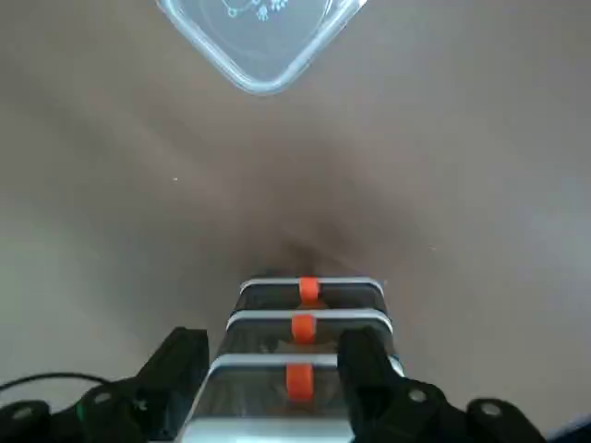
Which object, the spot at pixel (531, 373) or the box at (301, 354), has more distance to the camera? The spot at pixel (531, 373)
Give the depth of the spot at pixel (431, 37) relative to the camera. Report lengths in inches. Around 9.7 inches
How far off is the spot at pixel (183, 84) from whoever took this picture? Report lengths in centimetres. Around 27.0 centimetres
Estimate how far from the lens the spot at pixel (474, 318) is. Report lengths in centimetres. Around 33.1 centimetres
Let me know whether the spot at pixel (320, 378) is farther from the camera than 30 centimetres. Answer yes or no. No
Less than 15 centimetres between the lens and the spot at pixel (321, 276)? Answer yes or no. No
